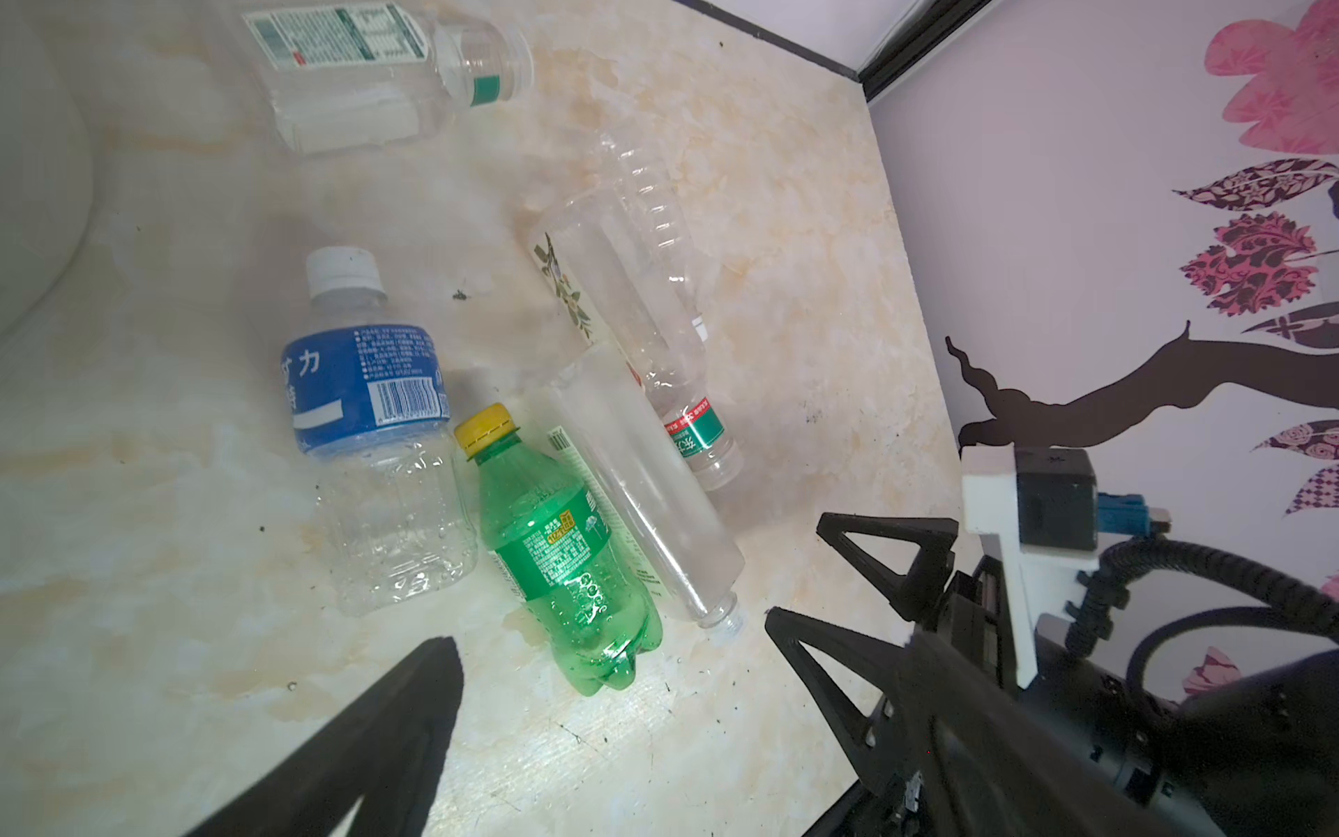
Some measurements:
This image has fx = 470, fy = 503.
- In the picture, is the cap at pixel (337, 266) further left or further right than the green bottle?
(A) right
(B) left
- B
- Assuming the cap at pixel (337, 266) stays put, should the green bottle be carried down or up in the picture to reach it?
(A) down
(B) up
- B
